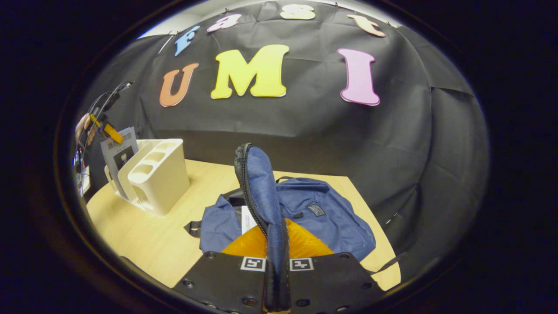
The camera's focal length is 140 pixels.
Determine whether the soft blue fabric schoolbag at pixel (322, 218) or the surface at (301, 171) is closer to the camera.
the soft blue fabric schoolbag at pixel (322, 218)

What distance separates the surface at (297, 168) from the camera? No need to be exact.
around 25 in

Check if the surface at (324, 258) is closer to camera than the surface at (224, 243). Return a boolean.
true

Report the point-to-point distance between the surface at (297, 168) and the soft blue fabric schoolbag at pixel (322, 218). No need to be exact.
around 14 in

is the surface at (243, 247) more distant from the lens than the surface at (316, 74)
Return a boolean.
false

